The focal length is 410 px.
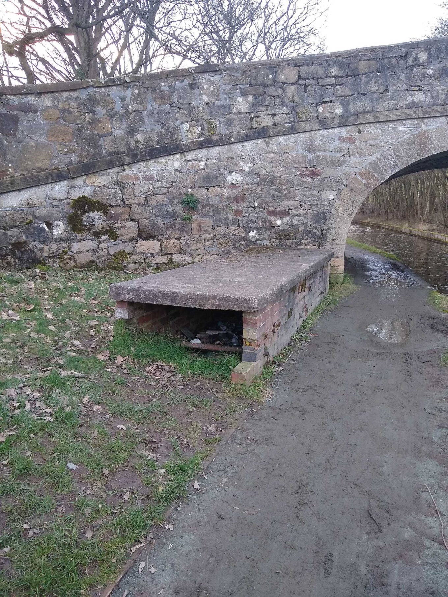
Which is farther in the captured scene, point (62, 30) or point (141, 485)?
point (62, 30)

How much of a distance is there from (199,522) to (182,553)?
0.22 meters

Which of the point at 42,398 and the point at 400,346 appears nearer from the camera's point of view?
the point at 42,398

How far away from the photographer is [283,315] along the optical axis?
460 cm

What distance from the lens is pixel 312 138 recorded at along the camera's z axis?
7145 millimetres

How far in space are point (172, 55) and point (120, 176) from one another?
26.4 feet

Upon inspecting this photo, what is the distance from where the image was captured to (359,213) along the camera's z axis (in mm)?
37281

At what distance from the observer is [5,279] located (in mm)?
6273

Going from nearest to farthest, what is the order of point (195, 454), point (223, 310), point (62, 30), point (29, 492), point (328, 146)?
1. point (29, 492)
2. point (195, 454)
3. point (223, 310)
4. point (328, 146)
5. point (62, 30)

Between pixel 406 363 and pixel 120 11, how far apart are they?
10901 millimetres

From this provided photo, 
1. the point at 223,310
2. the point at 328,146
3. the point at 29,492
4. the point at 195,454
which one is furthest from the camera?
the point at 328,146

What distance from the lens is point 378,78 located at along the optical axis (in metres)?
6.75

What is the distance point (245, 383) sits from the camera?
11.9ft

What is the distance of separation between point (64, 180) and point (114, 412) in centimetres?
528

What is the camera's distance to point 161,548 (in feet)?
6.79

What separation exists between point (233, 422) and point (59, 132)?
6.09 metres

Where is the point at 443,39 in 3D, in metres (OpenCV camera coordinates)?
(3.43, -4.05, 6.48)

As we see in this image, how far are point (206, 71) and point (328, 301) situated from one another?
4.39 m

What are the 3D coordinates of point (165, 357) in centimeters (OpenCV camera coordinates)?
(-58, 59, 410)

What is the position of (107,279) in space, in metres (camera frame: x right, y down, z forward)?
(-1.96, -0.31, 6.96)

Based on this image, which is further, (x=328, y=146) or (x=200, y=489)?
(x=328, y=146)

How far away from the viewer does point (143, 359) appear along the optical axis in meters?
4.05

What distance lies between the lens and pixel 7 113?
6797 millimetres
